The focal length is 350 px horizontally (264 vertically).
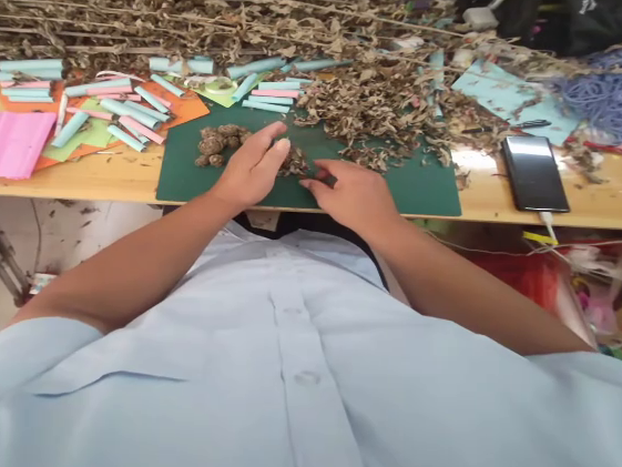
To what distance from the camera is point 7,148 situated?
1.349ft

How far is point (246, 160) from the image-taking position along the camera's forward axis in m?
0.42

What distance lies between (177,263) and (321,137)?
13.15 inches

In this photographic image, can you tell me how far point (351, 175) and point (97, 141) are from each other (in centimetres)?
38.3

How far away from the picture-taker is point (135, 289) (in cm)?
35.2

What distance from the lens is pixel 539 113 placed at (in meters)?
0.63

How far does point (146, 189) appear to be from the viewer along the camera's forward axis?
0.47 metres

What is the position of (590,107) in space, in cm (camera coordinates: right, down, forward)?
(42.8, -26.6, 62.1)

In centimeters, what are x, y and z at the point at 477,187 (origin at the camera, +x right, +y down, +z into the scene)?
(24.6, -9.9, 60.3)

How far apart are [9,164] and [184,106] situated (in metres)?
0.28

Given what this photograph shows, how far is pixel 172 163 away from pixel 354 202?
270 mm

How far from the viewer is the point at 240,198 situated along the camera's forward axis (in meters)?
0.42

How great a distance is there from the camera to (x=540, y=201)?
2.010 feet

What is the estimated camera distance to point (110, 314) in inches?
13.44

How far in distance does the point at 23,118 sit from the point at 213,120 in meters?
0.29

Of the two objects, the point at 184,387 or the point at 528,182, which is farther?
the point at 528,182

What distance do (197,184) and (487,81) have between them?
0.50 m

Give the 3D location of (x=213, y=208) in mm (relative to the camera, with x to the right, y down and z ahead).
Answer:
(-116, -38, 412)

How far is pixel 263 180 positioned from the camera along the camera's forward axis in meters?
0.42
